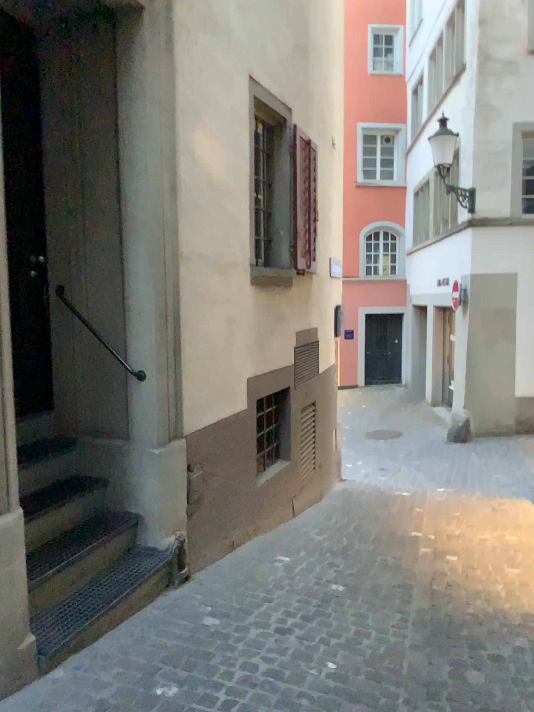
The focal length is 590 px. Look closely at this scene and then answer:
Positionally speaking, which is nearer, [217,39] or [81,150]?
[81,150]

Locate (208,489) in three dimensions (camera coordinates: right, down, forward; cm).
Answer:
(-38, 93, 387)

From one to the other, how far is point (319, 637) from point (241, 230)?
8.97 feet

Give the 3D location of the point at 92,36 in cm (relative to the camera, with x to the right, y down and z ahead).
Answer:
(-97, -174, 328)

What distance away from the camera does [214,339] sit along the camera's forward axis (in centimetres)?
391

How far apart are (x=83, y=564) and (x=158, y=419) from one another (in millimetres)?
822

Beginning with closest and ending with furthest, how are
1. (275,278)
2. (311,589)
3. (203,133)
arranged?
(311,589) < (203,133) < (275,278)

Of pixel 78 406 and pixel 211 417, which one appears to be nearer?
pixel 78 406

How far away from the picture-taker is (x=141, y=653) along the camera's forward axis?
258 cm

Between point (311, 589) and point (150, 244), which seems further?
point (311, 589)

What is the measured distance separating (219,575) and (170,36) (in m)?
3.07

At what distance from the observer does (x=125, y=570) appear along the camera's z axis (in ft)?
10.2

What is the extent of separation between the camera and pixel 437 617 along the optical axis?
3.23m

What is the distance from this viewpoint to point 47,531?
9.72 feet

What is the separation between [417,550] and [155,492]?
2135 millimetres

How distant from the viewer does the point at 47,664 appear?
7.87ft

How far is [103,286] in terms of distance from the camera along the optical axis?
3396 mm

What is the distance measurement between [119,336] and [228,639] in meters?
1.71

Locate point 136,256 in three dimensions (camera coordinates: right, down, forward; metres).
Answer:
(-0.71, -0.50, 3.23)

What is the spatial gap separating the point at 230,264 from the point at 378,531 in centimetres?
245

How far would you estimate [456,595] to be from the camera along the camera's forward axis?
356 cm

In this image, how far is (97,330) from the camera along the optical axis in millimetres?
3428

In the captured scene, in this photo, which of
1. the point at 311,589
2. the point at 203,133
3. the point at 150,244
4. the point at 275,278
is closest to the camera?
the point at 150,244
